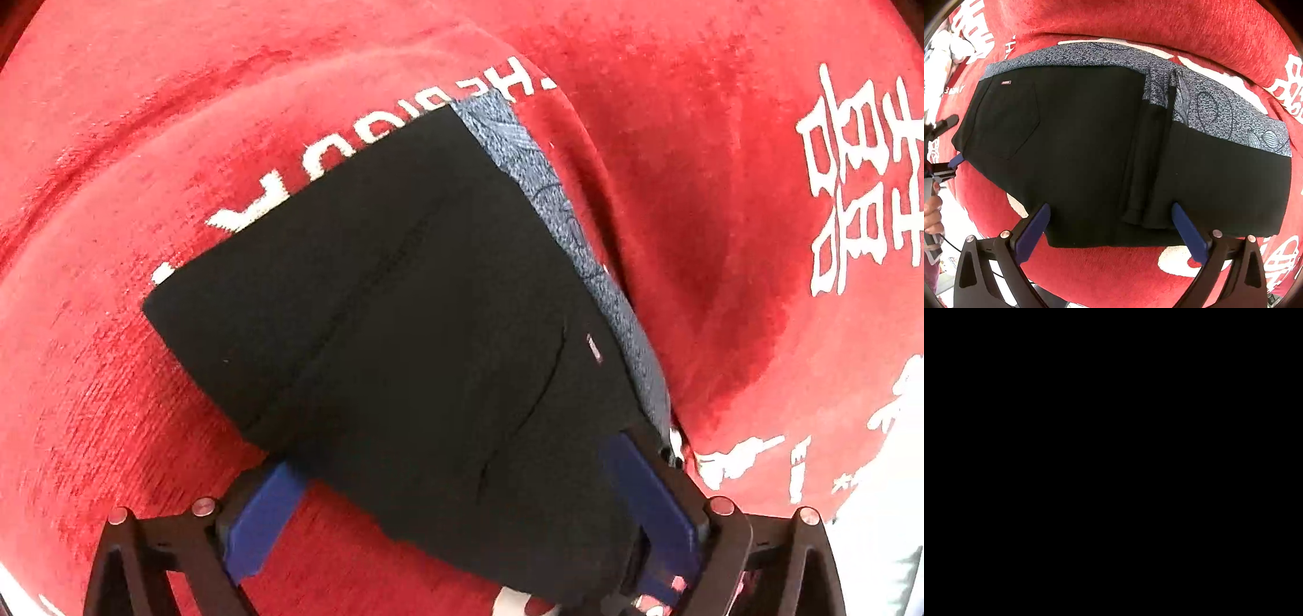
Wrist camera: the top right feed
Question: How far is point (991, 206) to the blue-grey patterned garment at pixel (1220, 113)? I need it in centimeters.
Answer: 31.4 centimeters

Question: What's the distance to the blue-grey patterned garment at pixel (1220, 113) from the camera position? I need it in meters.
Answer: 0.114 meters

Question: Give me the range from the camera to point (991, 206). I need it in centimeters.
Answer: 16.1 centimeters

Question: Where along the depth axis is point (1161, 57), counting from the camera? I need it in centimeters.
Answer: 14.6 centimeters

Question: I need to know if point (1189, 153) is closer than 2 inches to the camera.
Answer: no

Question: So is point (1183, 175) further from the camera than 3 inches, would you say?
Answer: yes

